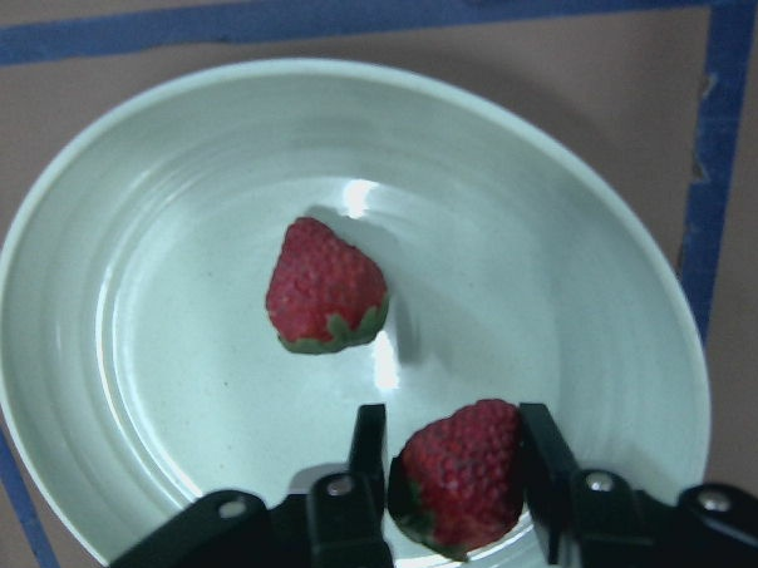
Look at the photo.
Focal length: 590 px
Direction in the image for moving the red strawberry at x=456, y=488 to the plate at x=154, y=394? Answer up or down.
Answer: Up.
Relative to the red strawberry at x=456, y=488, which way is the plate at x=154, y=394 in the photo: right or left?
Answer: Left.
